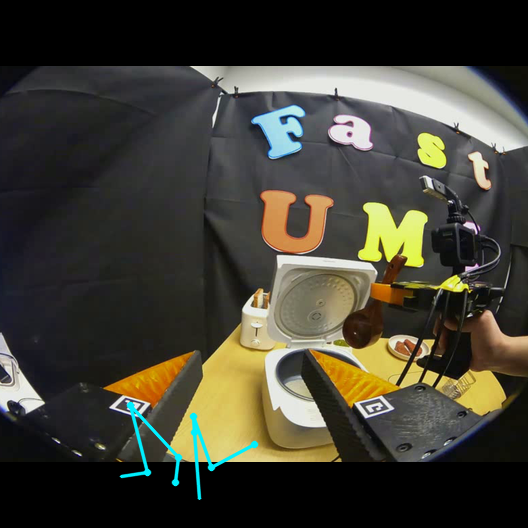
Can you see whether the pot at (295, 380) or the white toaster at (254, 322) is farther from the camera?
white toaster
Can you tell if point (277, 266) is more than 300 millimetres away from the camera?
yep
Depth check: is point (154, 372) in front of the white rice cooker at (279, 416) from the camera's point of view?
yep
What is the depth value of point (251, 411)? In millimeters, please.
416
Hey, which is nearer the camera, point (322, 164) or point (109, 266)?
point (109, 266)
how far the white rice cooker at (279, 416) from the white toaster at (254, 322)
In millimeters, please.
442
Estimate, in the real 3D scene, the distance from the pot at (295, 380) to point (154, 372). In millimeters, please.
505
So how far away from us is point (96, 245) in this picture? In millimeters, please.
563
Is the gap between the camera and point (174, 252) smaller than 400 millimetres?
nope
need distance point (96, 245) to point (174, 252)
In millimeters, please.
347
